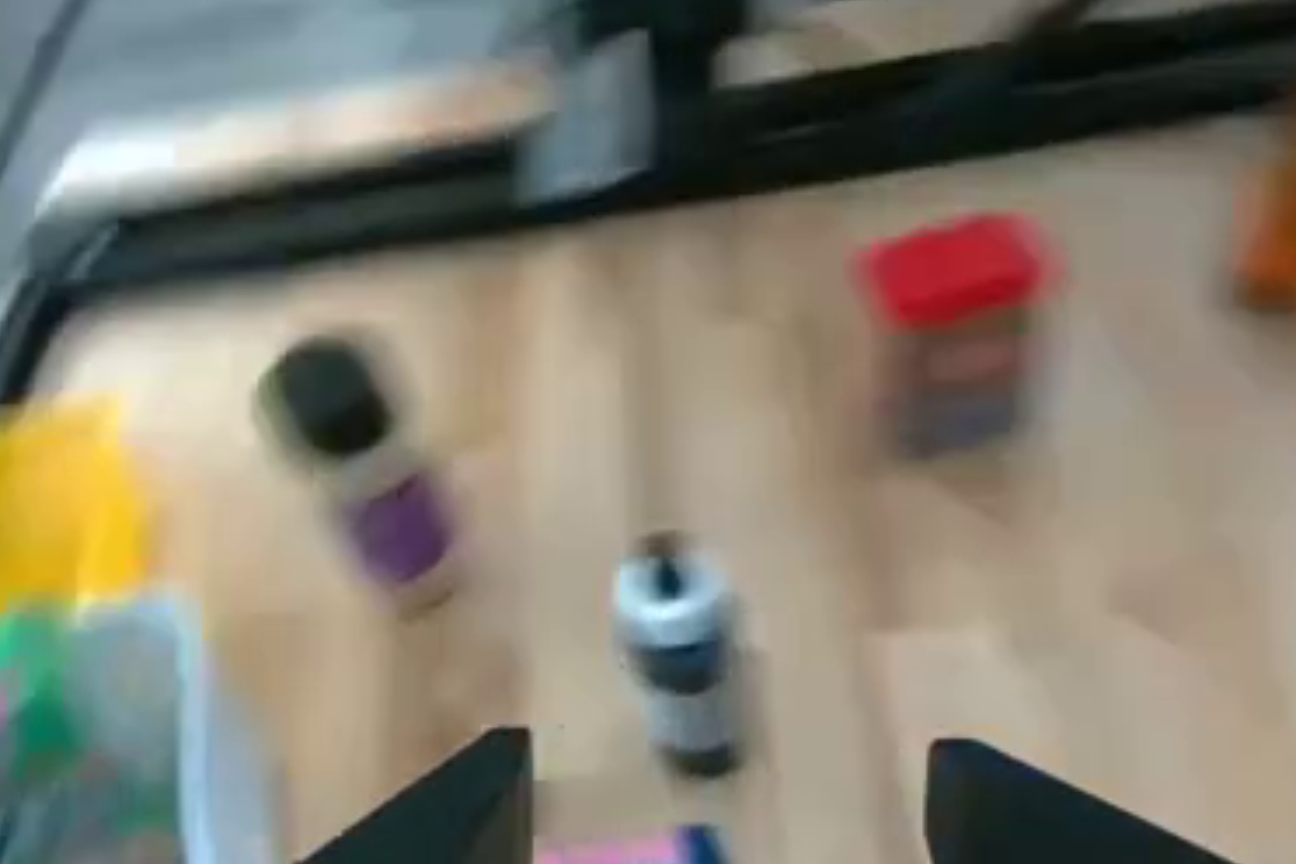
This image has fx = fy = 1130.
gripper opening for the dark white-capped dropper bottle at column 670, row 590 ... 0.030 m
